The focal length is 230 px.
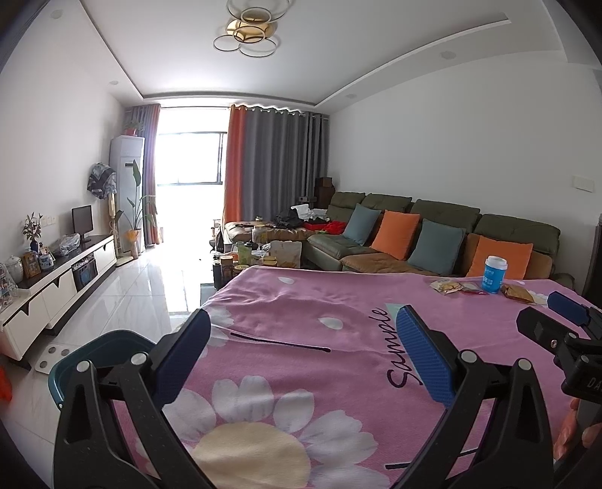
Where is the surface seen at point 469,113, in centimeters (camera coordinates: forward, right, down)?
(139.3, 145.9, -113.4)

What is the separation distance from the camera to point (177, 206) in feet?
11.465

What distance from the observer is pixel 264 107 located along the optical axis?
3.424m

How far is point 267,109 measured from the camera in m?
3.453

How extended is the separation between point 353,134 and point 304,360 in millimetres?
3545

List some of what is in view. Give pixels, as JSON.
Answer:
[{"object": "teal bin", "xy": [102, 350]}]

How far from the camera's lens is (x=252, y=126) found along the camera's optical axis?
343.2cm

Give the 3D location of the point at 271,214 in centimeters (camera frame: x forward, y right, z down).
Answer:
(390.0, -54.6, -47.0)

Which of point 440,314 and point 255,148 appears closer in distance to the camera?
point 440,314

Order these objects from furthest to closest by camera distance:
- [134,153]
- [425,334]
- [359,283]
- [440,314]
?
[134,153] > [359,283] > [440,314] > [425,334]

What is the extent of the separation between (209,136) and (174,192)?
1.117m

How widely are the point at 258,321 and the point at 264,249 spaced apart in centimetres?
111.9

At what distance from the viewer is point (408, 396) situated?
6.61 inches

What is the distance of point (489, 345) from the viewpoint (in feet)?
0.721

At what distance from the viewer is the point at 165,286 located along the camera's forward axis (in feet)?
6.392

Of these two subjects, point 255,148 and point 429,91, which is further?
point 255,148

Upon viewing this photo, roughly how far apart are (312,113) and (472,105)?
2.968 metres

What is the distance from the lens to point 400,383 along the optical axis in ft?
0.615
